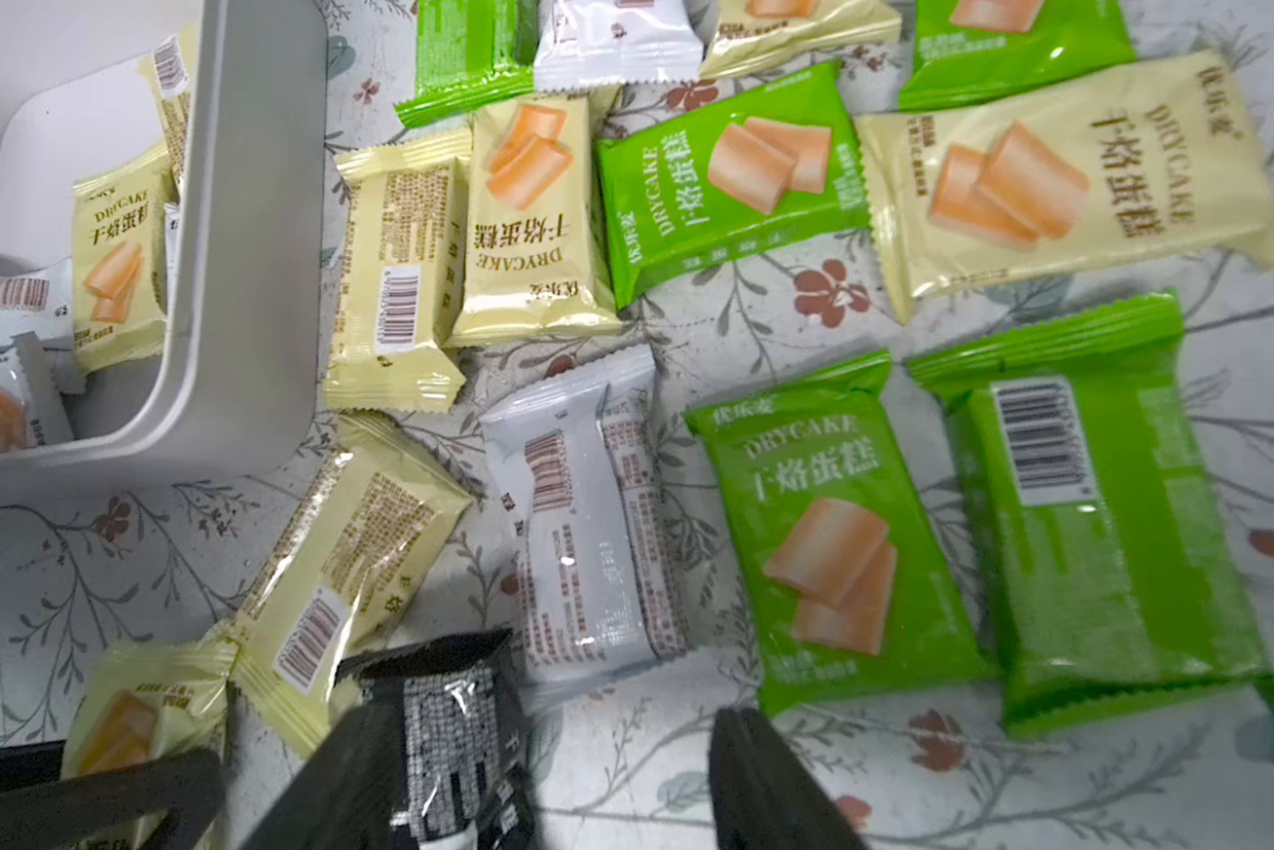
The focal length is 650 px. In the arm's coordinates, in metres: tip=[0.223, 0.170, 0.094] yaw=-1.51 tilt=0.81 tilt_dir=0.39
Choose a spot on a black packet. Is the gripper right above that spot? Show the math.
Black packet: pixel (451, 765)
Going straight down, the gripper lands at: (657, 675)
Error right in the image ~ -0.047 m
Error up in the image ~ -0.019 m
Image right, in the arm's axes = (cos(yaw), sin(yaw)) = (cos(-1.51), sin(-1.51)) = (0.061, -0.998)
Image up, in the arm's axes = (-sin(yaw), cos(yaw)) = (0.998, 0.061)
Move = error right * image right + error up * image up = -0.047 * (0.061, -0.998) + (-0.019) * (0.998, 0.061) = (-0.022, 0.046) m
Goal = tip + move = (0.223, 0.170) + (-0.022, 0.046) = (0.201, 0.216) m
Length of the move = sqrt((-0.022)**2 + 0.046**2) = 0.051 m
Lined up (within 0.02 m)? 0.051 >= 0.02, so no
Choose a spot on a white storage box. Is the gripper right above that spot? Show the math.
White storage box: pixel (249, 98)
Going straight down, the gripper lands at: (657, 675)
Error right in the image ~ -0.125 m
Error up in the image ~ 0.163 m
Image right, in the arm's axes = (cos(yaw), sin(yaw)) = (cos(-1.51), sin(-1.51)) = (0.061, -0.998)
Image up, in the arm's axes = (-sin(yaw), cos(yaw)) = (0.998, 0.061)
Move = error right * image right + error up * image up = -0.125 * (0.061, -0.998) + 0.163 * (0.998, 0.061) = (0.155, 0.135) m
Goal = tip + move = (0.223, 0.170) + (0.155, 0.135) = (0.378, 0.305) m
Length of the move = sqrt(0.155**2 + 0.135**2) = 0.206 m
Lined up (within 0.02 m)? 0.206 >= 0.02, so no
